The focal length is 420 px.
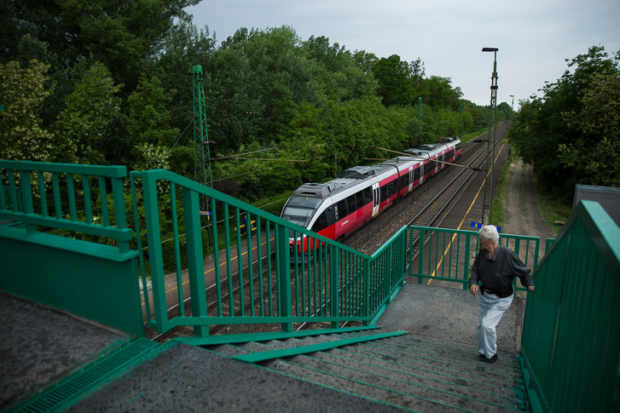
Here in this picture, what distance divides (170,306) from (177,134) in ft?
40.3

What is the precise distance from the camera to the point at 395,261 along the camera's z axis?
25.6 ft

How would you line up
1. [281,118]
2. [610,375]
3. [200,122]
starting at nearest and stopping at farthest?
[610,375] → [200,122] → [281,118]

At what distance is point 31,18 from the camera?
2703 cm

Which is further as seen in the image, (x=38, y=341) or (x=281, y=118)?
(x=281, y=118)

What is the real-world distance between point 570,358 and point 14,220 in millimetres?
3643

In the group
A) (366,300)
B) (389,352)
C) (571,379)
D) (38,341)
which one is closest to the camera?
(571,379)

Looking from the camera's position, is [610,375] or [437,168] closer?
[610,375]

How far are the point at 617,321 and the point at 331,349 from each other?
2.76m

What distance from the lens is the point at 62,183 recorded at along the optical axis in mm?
22062

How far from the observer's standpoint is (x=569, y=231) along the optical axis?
2438 millimetres

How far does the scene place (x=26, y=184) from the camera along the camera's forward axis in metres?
2.97

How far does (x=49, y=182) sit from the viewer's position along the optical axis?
18.0 meters

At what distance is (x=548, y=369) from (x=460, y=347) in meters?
2.95

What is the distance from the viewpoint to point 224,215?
10.2ft

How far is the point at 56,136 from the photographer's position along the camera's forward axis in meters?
20.2

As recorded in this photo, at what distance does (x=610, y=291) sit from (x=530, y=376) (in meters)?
2.16

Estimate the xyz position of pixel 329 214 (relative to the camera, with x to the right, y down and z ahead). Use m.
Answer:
(0.77, 0.30, 16.59)

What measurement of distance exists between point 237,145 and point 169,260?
45.7ft

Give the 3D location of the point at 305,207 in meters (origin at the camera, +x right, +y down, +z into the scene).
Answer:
(-0.16, 0.03, 16.05)

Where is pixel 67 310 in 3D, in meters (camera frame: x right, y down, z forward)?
(-1.70, 0.73, 2.98)

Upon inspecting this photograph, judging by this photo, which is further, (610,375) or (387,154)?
(387,154)

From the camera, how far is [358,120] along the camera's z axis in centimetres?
3859
